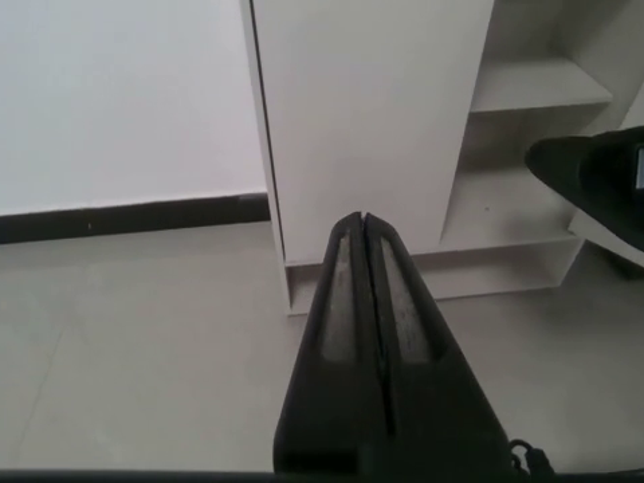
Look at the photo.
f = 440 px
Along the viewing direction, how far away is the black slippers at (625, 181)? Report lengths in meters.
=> I'd say 0.335m.
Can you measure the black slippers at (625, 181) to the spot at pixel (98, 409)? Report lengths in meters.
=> Around 0.657m.
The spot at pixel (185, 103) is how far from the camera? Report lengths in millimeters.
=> Looks like 647mm.
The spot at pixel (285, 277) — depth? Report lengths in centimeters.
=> Its depth is about 59.9cm.
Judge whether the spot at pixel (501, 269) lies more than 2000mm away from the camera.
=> no
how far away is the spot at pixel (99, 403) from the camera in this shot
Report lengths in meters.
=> Roughly 0.596m.
